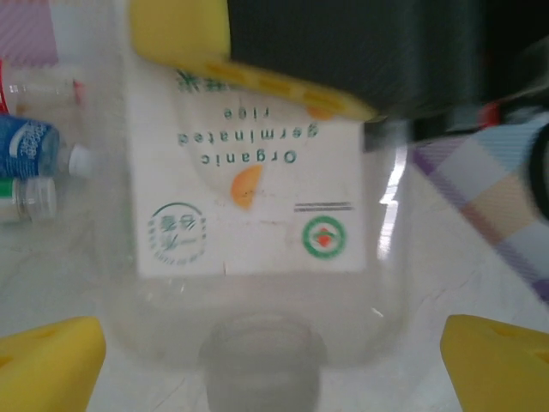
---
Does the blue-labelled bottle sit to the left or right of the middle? Left.
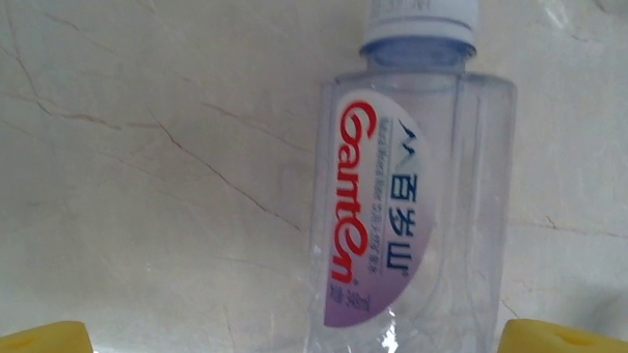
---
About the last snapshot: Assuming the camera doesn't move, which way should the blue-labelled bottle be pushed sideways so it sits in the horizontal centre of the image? Left.
